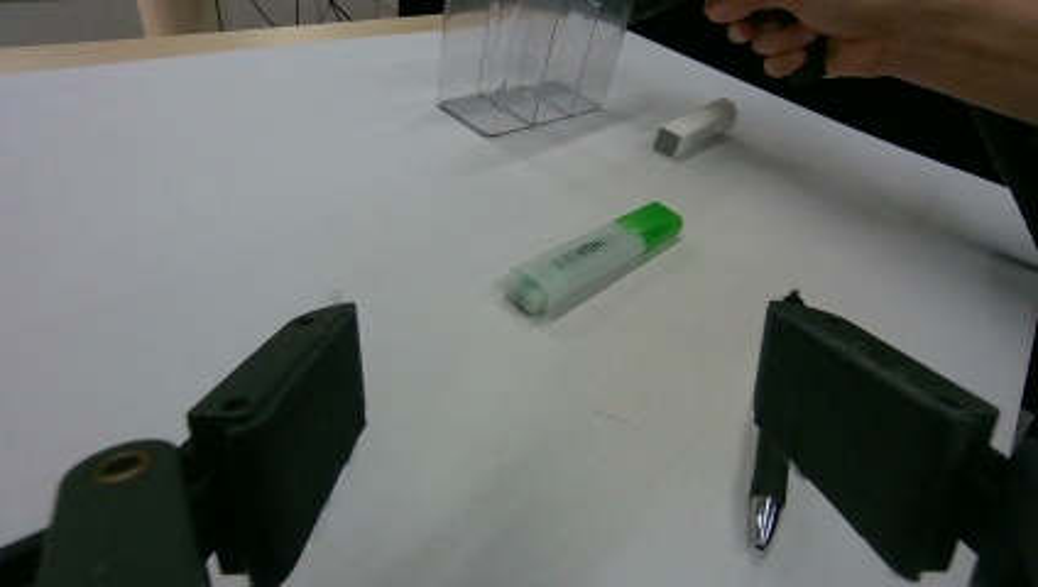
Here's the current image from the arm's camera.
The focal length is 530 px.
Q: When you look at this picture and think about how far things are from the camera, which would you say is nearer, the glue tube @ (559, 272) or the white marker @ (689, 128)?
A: The glue tube.
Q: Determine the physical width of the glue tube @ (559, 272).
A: 22 millimetres.
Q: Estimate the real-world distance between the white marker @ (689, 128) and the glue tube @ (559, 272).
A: 203 millimetres.
